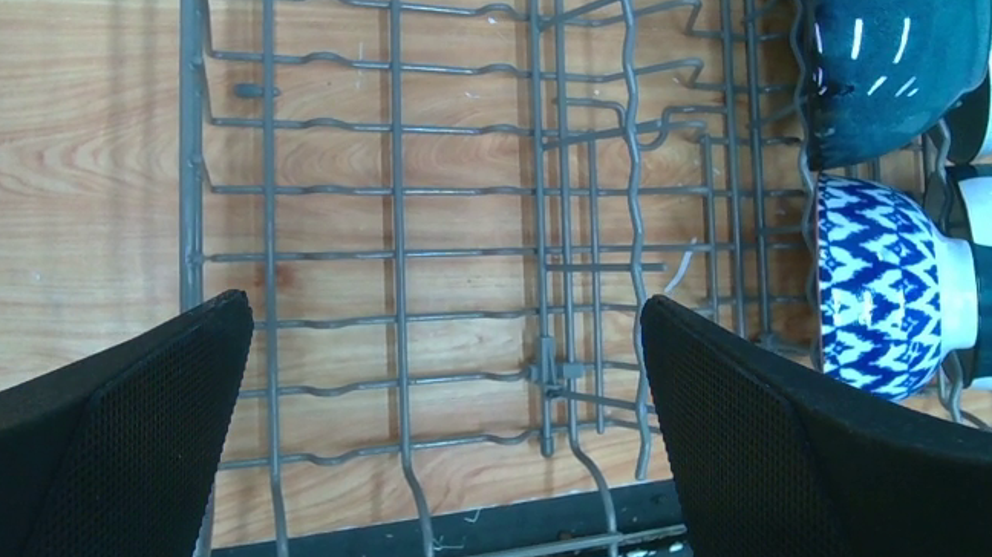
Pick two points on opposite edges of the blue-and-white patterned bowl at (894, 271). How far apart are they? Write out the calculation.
Real span ~ 6.7 cm
Opposite edges: (819, 286), (974, 286)
Span in the image = 974 - 819 = 155 px
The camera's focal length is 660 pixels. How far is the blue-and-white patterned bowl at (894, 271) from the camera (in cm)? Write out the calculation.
Distance = focal length * real span / span in the image = 660 * 6.7 / 155 = 28.5 cm
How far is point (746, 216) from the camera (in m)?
0.361
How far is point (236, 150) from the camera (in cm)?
29.1
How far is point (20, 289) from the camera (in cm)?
26.6
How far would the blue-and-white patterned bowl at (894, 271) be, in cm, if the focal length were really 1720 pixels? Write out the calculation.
Distance = focal length * real span / span in the image = 1720 * 6.7 / 155 = 74.3 cm
